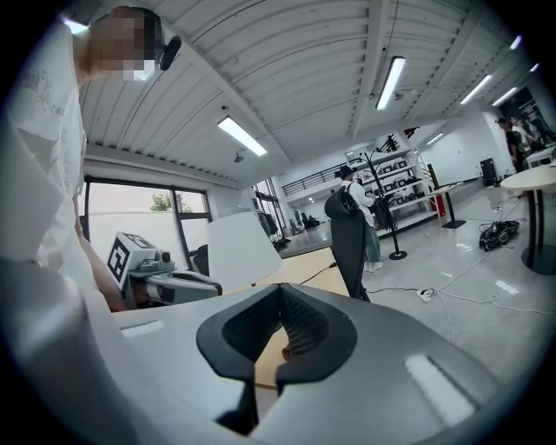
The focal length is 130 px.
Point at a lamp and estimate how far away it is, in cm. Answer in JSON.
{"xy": [244, 257], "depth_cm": 29.0}
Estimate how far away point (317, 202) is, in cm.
538.2
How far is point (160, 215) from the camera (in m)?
2.009
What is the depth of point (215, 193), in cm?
320.1
